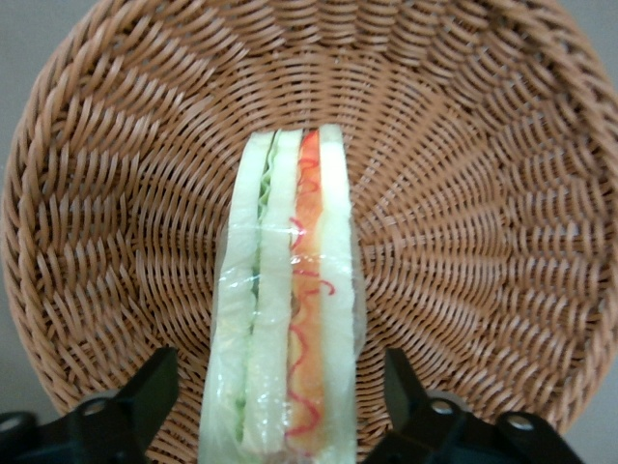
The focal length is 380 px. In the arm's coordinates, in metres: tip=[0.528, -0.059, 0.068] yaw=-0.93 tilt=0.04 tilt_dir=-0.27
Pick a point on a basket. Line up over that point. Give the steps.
Basket: at (475, 111)
Spot straight below the gripper: (283, 357)
Error right in the image ≈ 0.103 m
Error up in the image ≈ 0.111 m
Image right, in the arm's axes = (cos(yaw), sin(yaw)) = (cos(-0.93), sin(-0.93)) = (0.598, -0.802)
Image up, in the arm's axes = (-sin(yaw), cos(yaw)) = (0.802, 0.598)
Move = error right × image right + error up × image up = 0.103 × (0.598, -0.802) + 0.111 × (0.802, 0.598) = (0.151, -0.016) m
Target = tip + move = (0.528, -0.059) + (0.151, -0.016) = (0.679, -0.075) m
Length of the move = √(0.151² + (-0.016)²) = 0.152 m
Lined up before moving (within 0.02 m)? 0.152 ≥ 0.02, so no
